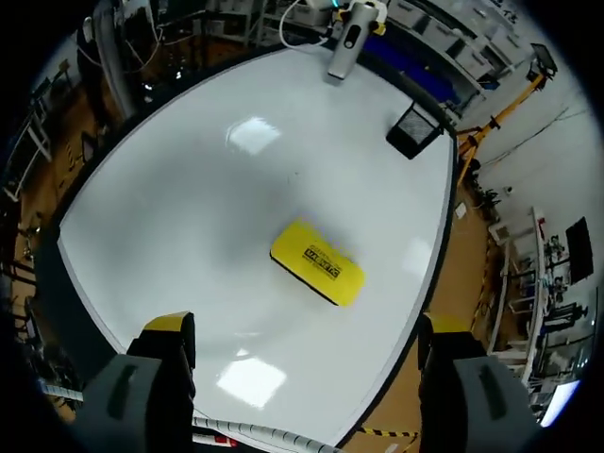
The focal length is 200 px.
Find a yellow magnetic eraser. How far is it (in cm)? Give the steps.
Pixel: (300, 250)
Edges: (281, 233), (357, 293)
Span in pixels = sqrt((357 - 281)^2 + (293 - 233)^2) = 97 px
Real span: about 10.9 cm
Distance = focal length * real span / span in pixels = 200 * 10.9 / 97 = 22.5 cm
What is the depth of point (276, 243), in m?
0.214
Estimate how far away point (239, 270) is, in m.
0.216
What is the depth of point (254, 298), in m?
0.210
